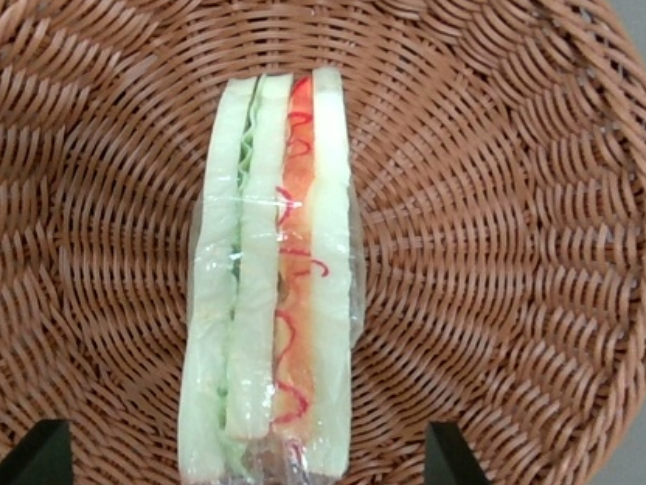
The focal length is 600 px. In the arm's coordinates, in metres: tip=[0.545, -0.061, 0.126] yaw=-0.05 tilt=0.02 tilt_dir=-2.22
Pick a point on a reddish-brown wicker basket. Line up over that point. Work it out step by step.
Reddish-brown wicker basket: pixel (31, 168)
Spot straight below the gripper: (253, 431)
Error right in the image ≈ -0.101 m
Error up in the image ≈ 0.065 m
Image right, in the arm's axes = (cos(yaw), sin(yaw)) = (cos(-0.05), sin(-0.05)) = (0.999, -0.050)
Image up, in the arm's axes = (-sin(yaw), cos(yaw)) = (0.050, 0.999)
Move = error right * image right + error up * image up = -0.101 * (0.999, -0.050) + 0.065 * (0.050, 0.999) = (-0.098, 0.070) m
New position = tip + move = (0.545, -0.061) + (-0.098, 0.070) = (0.447, 0.009) m
Length of the move = sqrt((-0.098)^2 + 0.070^2) = 0.120 m
Lined up to begin with (within 0.02 m)? 0.120 >= 0.02, so no
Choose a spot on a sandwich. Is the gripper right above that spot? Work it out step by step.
Sandwich: pixel (270, 308)
Spot straight below the gripper: (253, 431)
Error right in the image ≈ 0.004 m
Error up in the image ≈ 0.027 m
Image right, in the arm's axes = (cos(yaw), sin(yaw)) = (cos(-0.05), sin(-0.05)) = (0.999, -0.050)
Image up, in the arm's axes = (-sin(yaw), cos(yaw)) = (0.050, 0.999)
Move = error right * image right + error up * image up = 0.004 * (0.999, -0.050) + 0.027 * (0.050, 0.999) = (0.005, 0.027) m
New position = tip + move = (0.545, -0.061) + (0.005, 0.027) = (0.550, -0.034) m
Length of the move = sqrt(0.005^2 + 0.027^2) = 0.027 m
Lined up (within 0.02 m)? 0.027 >= 0.02, so no
